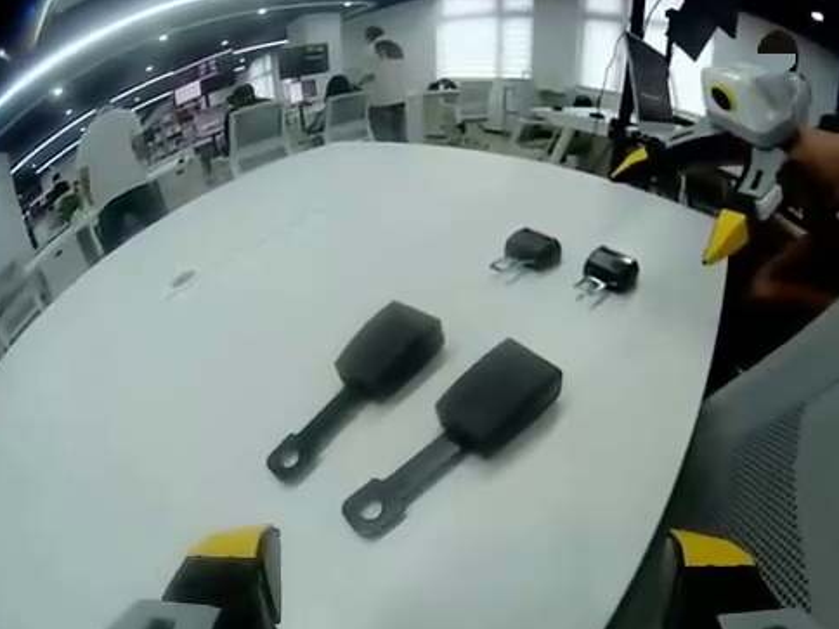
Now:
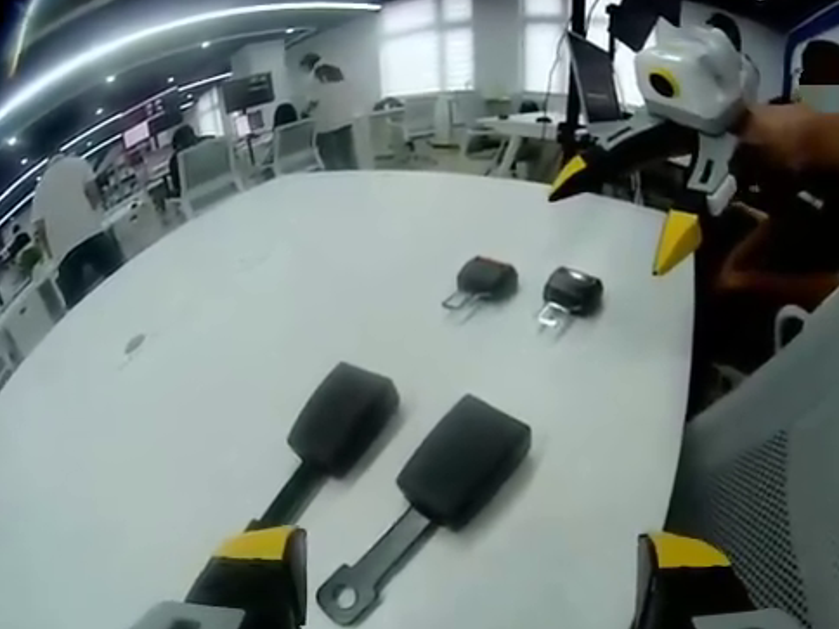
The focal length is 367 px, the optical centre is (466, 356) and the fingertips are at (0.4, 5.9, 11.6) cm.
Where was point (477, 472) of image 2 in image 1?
[509, 407]
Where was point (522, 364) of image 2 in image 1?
[559, 325]
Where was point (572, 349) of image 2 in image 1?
[607, 318]
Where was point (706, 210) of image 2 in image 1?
[753, 213]
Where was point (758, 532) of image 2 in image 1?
[765, 500]
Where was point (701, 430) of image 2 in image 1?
[716, 407]
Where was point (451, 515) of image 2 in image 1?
[482, 443]
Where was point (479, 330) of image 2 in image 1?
[522, 291]
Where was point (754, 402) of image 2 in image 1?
[770, 381]
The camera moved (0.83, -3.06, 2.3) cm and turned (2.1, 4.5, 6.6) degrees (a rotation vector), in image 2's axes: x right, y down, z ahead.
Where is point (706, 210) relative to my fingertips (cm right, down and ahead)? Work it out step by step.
Match in image 1: (753, 213)
Lens distortion: too large to triangulate
Depth ≈ 20.8 cm
Right of the camera ≈ 17.3 cm
Down from the camera ≈ -10.5 cm
Offset = (right, down, depth) - fingertips = (17.3, -10.5, 20.8) - (0.4, 5.9, 11.6) = (16.9, -16.4, 9.2) cm
Would the fingertips close on that exact spot? no
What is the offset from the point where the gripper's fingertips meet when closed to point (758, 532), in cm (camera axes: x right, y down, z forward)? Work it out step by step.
Match in image 1: (765, 500)
Lens distortion: too large to triangulate
Depth ≈ 14.6 cm
Right of the camera ≈ 17.2 cm
Down from the camera ≈ 10.4 cm
Offset = (right, down, depth) - fingertips = (17.2, 10.4, 14.6) - (0.4, 5.9, 11.6) = (16.8, 4.5, 3.0) cm
Would the fingertips close on that exact spot? no
